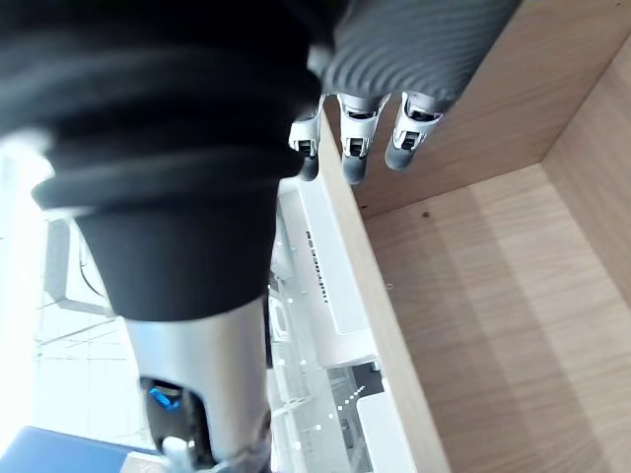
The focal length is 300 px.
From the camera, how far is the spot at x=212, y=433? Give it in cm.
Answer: 6.8 cm
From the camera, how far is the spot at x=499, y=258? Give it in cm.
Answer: 39.6 cm
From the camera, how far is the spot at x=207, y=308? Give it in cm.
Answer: 6.2 cm
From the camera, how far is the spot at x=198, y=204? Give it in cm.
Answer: 5.4 cm
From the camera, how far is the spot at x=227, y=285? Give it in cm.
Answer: 6.2 cm
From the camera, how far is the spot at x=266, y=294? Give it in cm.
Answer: 7.0 cm
